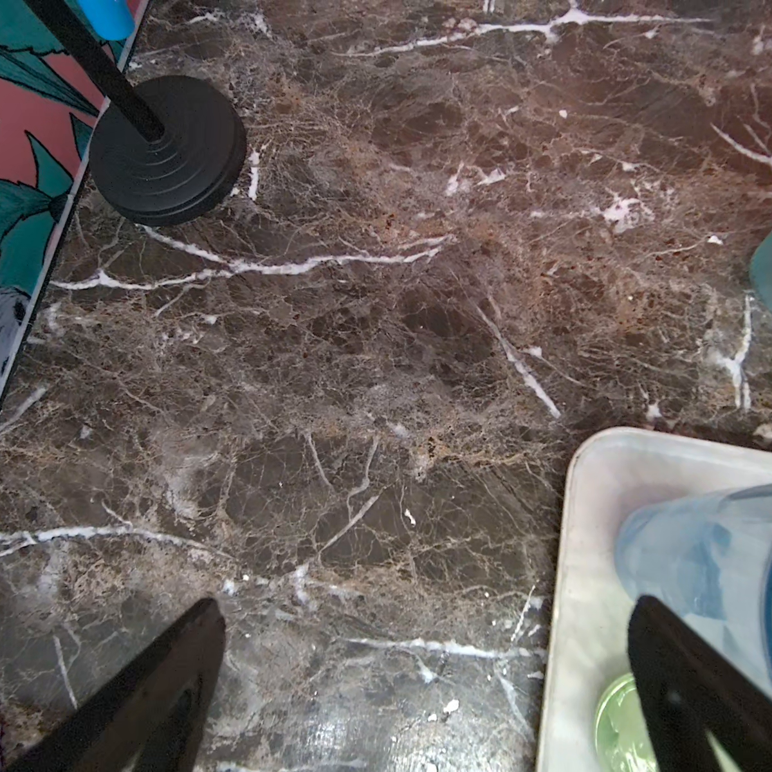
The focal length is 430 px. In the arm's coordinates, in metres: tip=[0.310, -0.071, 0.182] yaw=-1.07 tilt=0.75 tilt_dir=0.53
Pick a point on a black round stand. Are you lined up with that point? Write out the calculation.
Black round stand: at (166, 150)
Going straight down, the gripper lands at: (432, 549)
Offset right in the picture: about -0.185 m
Offset up in the picture: about 0.251 m
Picture right, in the arm's axes = (cos(yaw), sin(yaw)) = (cos(-1.07), sin(-1.07)) = (0.480, -0.877)
Picture up, in the arm's axes = (-sin(yaw), cos(yaw)) = (0.877, 0.480)
Move = offset right * picture right + offset up * picture up = -0.185 * (0.480, -0.877) + 0.251 * (0.877, 0.480) = (0.131, 0.283) m
Goal = tip + move = (0.310, -0.071) + (0.131, 0.283) = (0.441, 0.212) m
Length of the move = sqrt(0.131^2 + 0.283^2) = 0.312 m
Lined up (within 0.02 m)? 0.312 >= 0.02, so no
